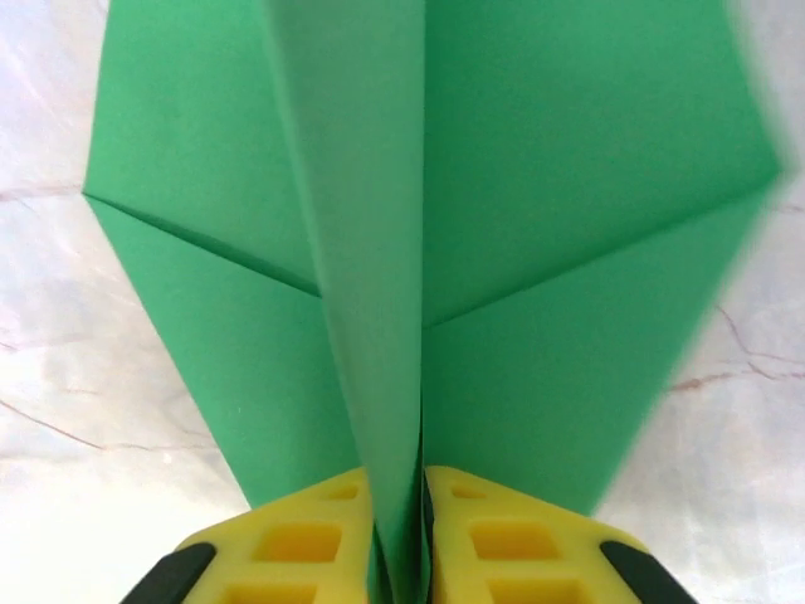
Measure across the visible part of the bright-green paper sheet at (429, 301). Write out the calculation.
Real size ~ 9.6 cm
Edge pixels: (142, 301), (708, 301)
Size in the image = 708 - 142 = 566 px
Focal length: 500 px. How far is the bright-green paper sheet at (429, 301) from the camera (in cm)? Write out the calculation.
Distance from the camera = focal length * real size / size in the image = 500 * 9.6 / 566 = 8.5 cm
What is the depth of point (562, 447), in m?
0.087
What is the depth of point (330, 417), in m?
0.090
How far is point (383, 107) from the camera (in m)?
0.073
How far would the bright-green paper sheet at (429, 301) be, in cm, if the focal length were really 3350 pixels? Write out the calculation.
Distance from the camera = focal length * real size / size in the image = 3350 * 9.6 / 566 = 56.8 cm
